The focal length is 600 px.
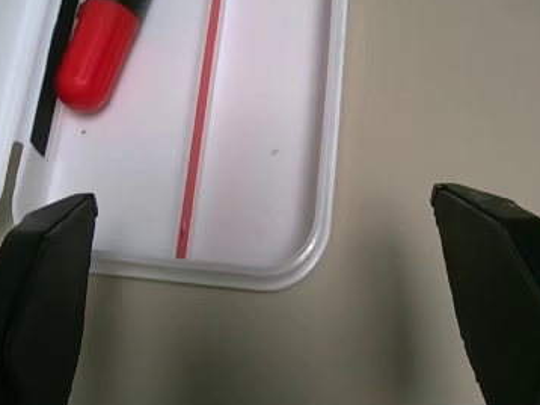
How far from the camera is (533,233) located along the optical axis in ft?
0.329

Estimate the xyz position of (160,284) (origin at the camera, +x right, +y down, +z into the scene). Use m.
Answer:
(-0.031, 0.023, 0.166)

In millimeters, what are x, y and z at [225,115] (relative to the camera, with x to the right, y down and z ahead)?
(-13, -26, 177)

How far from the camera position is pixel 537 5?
0.625ft

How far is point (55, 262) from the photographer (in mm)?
98

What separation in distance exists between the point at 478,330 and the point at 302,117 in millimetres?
86

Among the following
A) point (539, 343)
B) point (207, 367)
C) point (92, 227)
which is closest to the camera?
point (539, 343)

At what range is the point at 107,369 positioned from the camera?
6.32 inches

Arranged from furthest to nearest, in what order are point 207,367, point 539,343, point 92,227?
point 207,367, point 92,227, point 539,343

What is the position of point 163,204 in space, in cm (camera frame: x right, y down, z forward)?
(-3.1, 0.1, 16.9)

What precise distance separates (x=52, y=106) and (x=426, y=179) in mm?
111

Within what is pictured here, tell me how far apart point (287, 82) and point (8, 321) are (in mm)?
119

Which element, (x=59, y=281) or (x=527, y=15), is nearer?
(x=59, y=281)

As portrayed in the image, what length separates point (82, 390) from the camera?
0.524ft

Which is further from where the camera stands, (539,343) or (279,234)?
(279,234)

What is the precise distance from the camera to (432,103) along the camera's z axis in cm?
18.2

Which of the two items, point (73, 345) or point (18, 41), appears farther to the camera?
point (18, 41)

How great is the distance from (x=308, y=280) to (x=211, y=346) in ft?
0.105

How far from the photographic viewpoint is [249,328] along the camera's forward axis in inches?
6.39

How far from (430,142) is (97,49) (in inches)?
3.98

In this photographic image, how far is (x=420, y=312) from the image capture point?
164 mm

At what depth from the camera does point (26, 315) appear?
0.085 meters
